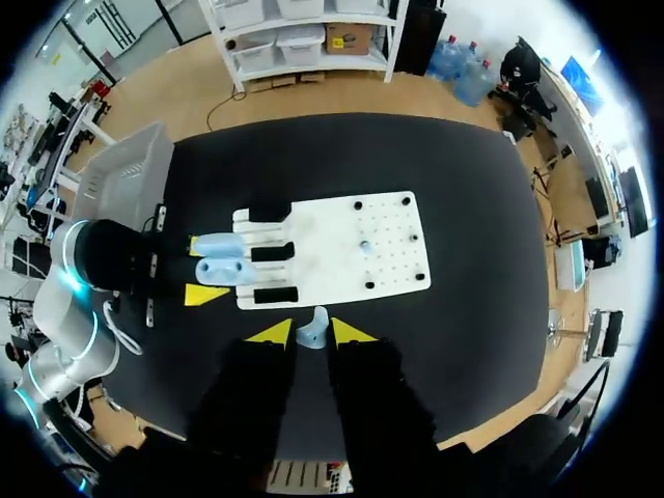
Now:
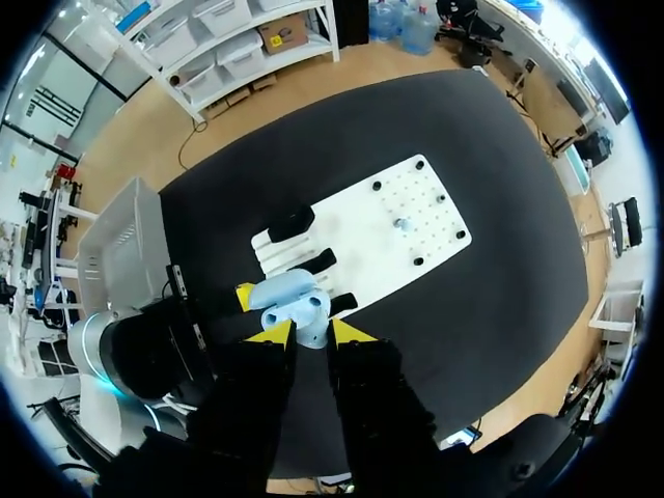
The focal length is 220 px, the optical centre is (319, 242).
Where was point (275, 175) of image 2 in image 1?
[276, 165]
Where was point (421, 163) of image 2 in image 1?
[408, 200]
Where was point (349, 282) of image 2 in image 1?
[300, 279]
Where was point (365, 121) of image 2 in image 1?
[374, 145]
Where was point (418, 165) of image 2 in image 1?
[404, 201]
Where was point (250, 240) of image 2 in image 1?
[233, 212]
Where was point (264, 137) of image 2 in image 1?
[280, 128]
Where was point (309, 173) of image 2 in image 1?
[305, 174]
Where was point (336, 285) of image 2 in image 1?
[290, 278]
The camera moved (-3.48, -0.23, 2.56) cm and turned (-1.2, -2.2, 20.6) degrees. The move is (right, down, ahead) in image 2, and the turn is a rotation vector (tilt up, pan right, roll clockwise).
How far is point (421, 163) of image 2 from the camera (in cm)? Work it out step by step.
In image 1: (408, 200)
Lens distortion: too large to triangulate
Depth ≈ 28.8 cm
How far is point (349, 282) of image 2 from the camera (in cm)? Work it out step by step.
In image 1: (300, 279)
Lens distortion: small
Corrected for the turn = (300, 279) rotated by (1.2, 2.2, -20.6) degrees = (322, 277)
Shift in x = 322 - 349 = -27 px
Pixels from centre = 322 - 319 = 3 px
Depth = (focal length · move right - pixels from centre · move ahead) / shift = (220 · (-3.48) - 3 · 2.56) / (-27) = (-765.6 - 7.68) / (-27) = -773.28 / (-27) = 28.6 cm
